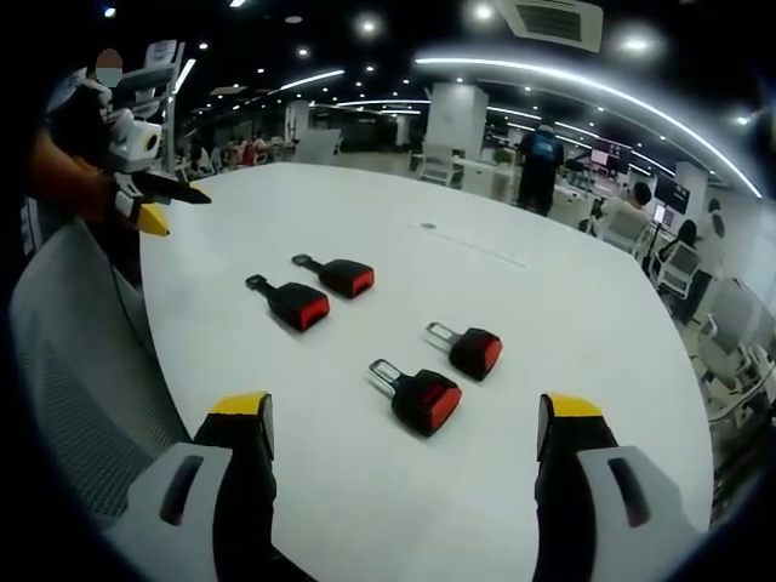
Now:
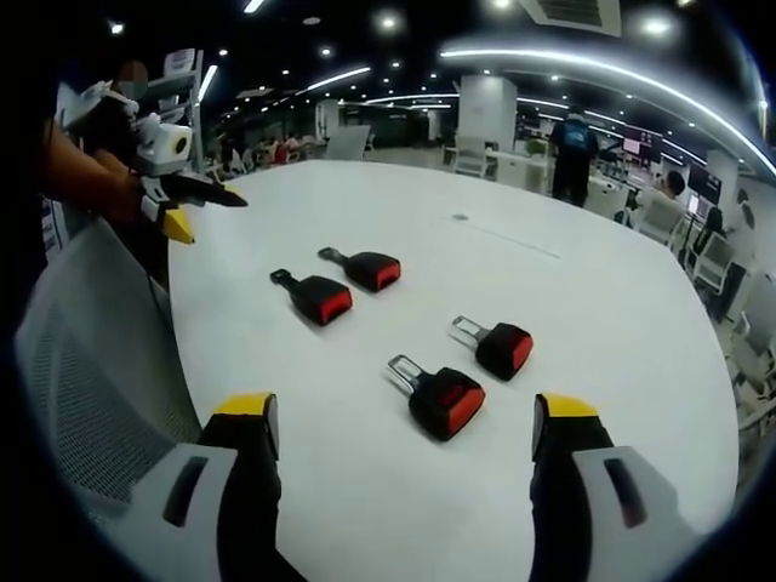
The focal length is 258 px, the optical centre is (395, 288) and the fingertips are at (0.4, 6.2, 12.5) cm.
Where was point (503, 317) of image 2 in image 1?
[473, 322]
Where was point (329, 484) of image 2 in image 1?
[322, 481]
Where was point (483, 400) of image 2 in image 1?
[459, 399]
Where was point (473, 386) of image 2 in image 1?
[451, 386]
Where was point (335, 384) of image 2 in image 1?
[319, 387]
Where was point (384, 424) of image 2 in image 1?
[368, 423]
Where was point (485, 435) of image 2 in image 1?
[463, 432]
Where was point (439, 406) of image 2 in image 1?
[422, 405]
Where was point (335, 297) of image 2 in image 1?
[313, 304]
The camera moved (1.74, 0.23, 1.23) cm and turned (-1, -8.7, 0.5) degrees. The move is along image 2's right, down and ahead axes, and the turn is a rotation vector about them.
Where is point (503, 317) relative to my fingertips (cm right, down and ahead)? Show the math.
Match in image 1: (473, 322)
Lens distortion: too large to triangulate
Estimated depth ≈ 28.9 cm
Right of the camera ≈ 13.0 cm
Down from the camera ≈ 3.4 cm
From the fingertips = (right, down, depth) − fingertips = (13.0, 3.4, 28.9) − (0.4, 6.2, 12.5) = (12.6, -2.8, 16.4) cm
Is that point where the fingertips would close? no
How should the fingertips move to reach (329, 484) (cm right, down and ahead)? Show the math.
Match in image 1: (322, 481)
Lens distortion: large, but it mostly cancels out here
Corrected for the turn = (322, 481) rotated by (1, 8.7, -0.5) degrees = (365, 469)
Shift in x = 365 − 329 = 36 px
Pixels from centre = 365 − 395 = -30 px
Depth = (focal length × move right − pixels from centre × move ahead) ÷ shift = (258 × 1.74 − (-30) × 1.23) ÷ 36 = (448.92 − (-36.9)) ÷ 36 = 485.82 ÷ 36 = 13.5 cm
Right of the camera ≈ -4.6 cm
Down from the camera ≈ 13.6 cm
From the fingertips = (right, down, depth) − fingertips = (-4.6, 13.6, 13.5) − (0.4, 6.2, 12.5) = (-5.0, 7.4, 1.0) cm
Is that point where the fingertips would close? no
